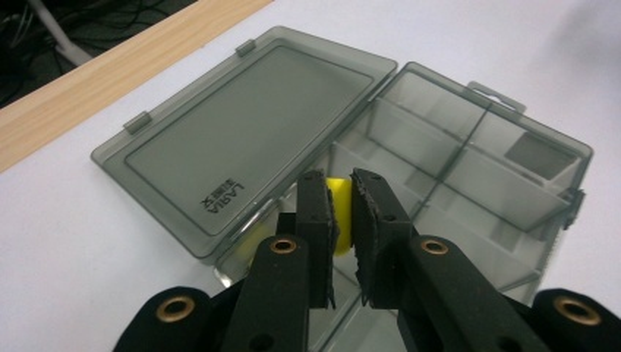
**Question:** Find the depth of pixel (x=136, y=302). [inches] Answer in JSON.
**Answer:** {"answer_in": 7.2}

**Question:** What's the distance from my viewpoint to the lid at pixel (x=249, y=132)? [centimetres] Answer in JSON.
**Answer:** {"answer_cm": 24.6}

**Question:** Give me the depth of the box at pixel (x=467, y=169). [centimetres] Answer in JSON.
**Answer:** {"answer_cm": 19.9}

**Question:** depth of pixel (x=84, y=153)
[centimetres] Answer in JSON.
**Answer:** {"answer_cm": 23.8}

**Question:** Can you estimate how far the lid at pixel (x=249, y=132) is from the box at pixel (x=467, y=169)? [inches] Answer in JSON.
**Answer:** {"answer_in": 6.1}

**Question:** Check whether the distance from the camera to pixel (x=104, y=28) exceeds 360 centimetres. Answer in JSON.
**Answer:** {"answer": false}

